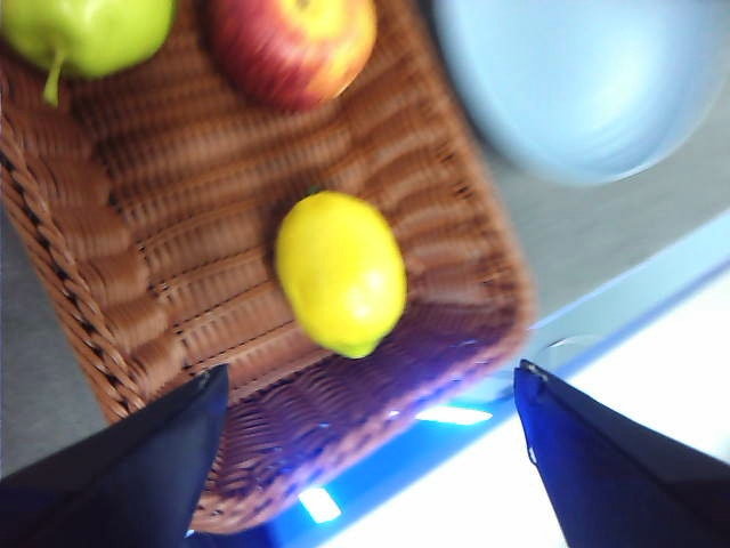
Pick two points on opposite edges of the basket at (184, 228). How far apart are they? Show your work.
Actual size ≈ 20.0 cm
Opposite edges: (57, 314), (472, 141)
Size in pixels = √((472 - 57)² + (314 - 141)²) = 450 px
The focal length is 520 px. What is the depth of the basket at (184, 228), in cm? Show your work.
Depth = focal length × actual size / size in pixels = 520 × 20.0 / 450 = 23.1 cm
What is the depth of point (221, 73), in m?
0.271
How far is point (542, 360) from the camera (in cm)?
34.3
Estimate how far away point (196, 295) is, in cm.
25.2
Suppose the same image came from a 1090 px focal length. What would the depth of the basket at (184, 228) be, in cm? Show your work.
Depth = focal length × actual size / size in pixels = 1090 × 20.0 / 450 = 48.4 cm
